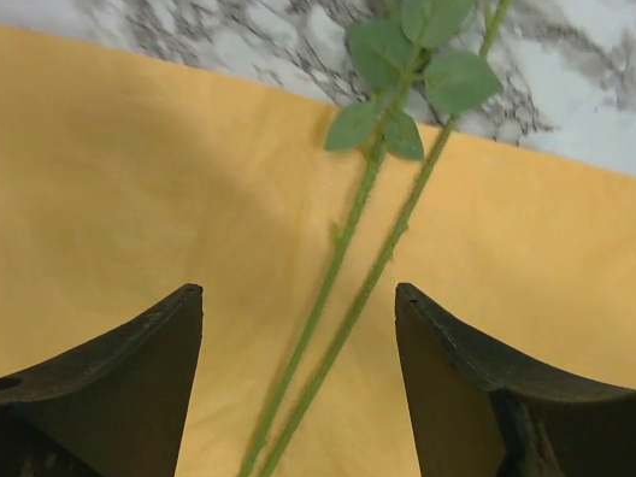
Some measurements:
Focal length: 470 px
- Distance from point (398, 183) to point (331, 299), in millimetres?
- 73 mm
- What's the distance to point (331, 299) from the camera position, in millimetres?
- 259 mm
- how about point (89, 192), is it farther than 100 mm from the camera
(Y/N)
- Y
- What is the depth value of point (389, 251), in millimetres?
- 258 mm
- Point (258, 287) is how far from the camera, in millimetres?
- 253 mm
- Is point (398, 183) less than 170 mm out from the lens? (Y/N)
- N
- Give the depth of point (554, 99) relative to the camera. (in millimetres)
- 272 mm
